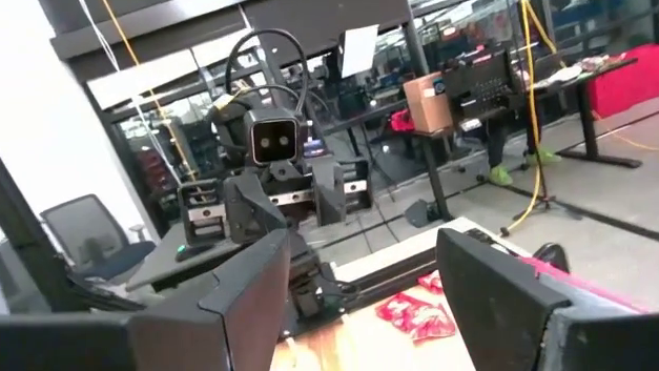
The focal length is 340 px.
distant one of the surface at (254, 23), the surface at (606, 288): The surface at (254, 23).
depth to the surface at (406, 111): 2.71m.
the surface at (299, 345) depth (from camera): 0.60m.
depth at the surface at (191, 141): 3.47m.
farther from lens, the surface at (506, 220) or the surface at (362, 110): The surface at (362, 110).
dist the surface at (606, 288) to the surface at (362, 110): 2.59m.
